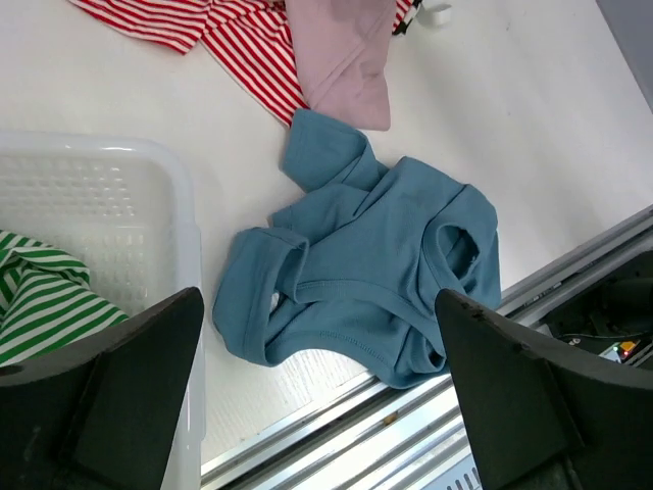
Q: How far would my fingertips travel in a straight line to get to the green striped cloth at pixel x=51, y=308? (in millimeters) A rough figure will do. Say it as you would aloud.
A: two hundred twenty-seven millimetres
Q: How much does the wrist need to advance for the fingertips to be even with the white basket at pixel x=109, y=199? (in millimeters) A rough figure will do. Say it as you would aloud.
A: one hundred fifty-three millimetres
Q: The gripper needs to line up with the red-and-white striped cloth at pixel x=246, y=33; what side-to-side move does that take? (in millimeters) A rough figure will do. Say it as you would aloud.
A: left by eighty-four millimetres
